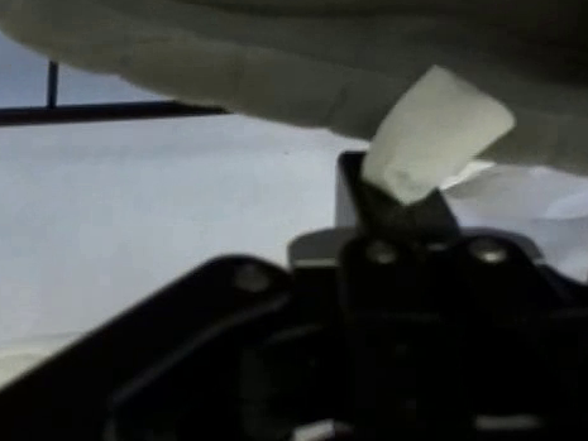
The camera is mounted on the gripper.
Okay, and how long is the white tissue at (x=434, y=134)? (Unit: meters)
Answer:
0.024
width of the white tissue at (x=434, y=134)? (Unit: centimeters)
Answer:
1.6
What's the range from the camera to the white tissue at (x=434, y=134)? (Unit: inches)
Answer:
6.0
